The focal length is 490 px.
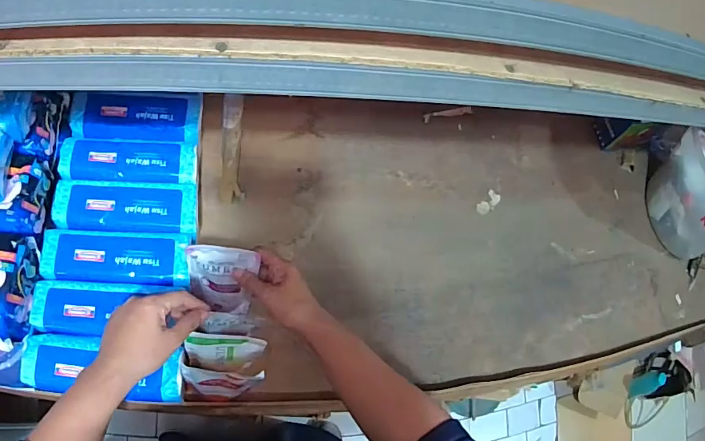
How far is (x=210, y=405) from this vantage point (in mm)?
545

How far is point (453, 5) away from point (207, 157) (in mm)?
563

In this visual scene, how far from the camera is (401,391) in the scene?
448mm

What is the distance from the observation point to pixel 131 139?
1.990 feet

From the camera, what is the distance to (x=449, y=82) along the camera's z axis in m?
0.34

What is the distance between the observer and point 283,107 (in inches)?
31.48

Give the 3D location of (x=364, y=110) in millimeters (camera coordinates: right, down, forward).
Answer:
(24, -186, 834)

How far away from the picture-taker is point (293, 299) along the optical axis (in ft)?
1.73

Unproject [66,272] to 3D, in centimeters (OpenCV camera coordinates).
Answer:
(-33.6, 7.2, 51.4)

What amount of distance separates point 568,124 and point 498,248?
0.35 meters

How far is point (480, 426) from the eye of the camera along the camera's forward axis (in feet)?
4.87

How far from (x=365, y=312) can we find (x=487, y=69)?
45.7cm

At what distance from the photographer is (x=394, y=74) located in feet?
1.05

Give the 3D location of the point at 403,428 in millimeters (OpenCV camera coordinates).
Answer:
(58, 192, 430)

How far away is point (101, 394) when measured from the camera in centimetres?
37.1
